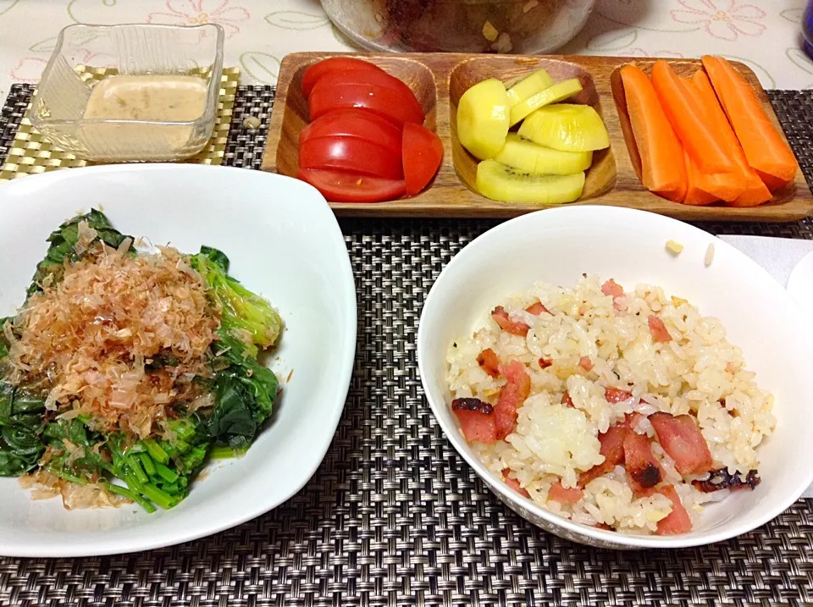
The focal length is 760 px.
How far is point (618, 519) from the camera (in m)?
0.26
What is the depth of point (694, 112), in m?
0.38
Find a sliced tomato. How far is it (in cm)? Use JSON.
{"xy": [365, 101], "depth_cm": 37.6}
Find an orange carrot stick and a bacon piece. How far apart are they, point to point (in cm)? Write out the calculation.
Orange carrot stick: at (653, 138), depth ≈ 37.3 cm
Bacon piece: at (511, 397), depth ≈ 28.0 cm
Gap across the image ≈ 14.2 cm
Depth gap = 37.3 - 28.0 = 9.3 cm
Total distance = √(gap across the image² + depth gap²) = √(14.2² + 9.3²) = 17.0 cm
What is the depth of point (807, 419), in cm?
26.8
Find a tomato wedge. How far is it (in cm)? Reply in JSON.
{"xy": [373, 80], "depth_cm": 38.1}
